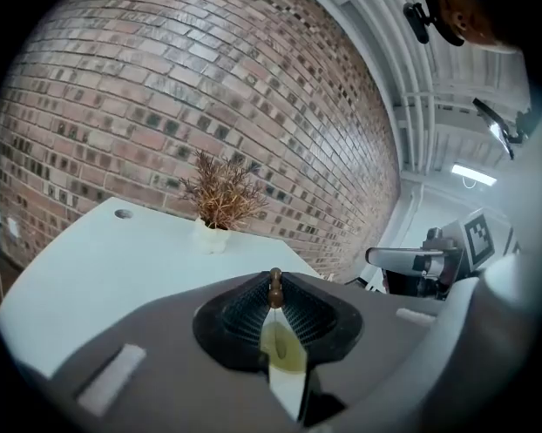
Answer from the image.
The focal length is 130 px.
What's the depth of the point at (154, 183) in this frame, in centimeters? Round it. 35 centimeters
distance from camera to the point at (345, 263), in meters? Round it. 1.58 meters
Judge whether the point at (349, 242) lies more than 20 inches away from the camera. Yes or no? Yes
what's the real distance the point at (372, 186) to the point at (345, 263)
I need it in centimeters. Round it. 105 centimeters
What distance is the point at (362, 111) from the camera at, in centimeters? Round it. 70 centimeters
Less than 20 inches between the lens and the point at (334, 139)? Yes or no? No
